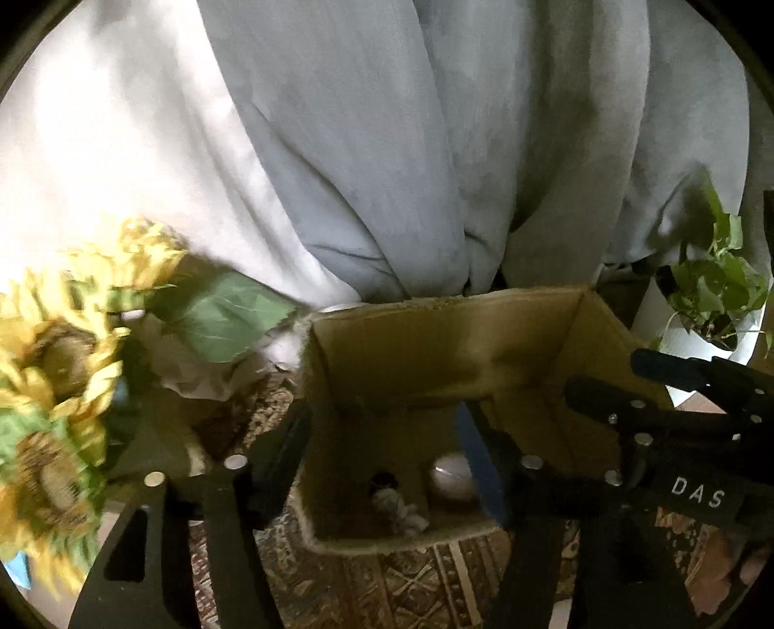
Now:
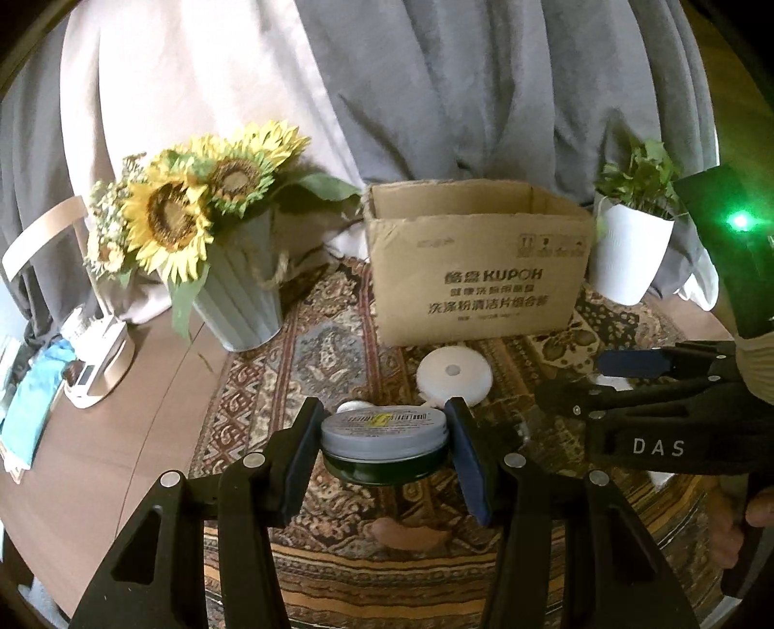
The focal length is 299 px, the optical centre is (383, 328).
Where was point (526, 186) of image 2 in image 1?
[574, 295]
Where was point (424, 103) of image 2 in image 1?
[419, 135]
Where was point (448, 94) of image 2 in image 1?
[465, 111]
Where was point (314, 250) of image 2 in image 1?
[245, 359]
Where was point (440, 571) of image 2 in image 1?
out of view
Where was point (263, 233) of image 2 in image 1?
[149, 453]
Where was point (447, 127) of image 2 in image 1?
[456, 177]
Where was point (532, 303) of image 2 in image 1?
hidden
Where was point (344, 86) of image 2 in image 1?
[259, 94]
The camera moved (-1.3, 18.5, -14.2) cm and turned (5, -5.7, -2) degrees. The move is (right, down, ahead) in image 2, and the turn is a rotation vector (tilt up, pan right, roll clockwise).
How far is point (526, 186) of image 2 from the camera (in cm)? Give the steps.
Match in image 1: (574, 295)
Lens distortion: too large to triangulate
Depth by eye ≈ 33.0 cm
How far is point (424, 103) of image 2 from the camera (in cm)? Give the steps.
Match in image 1: (419, 135)
Lens distortion: too large to triangulate
Depth by eye ≈ 29.4 cm
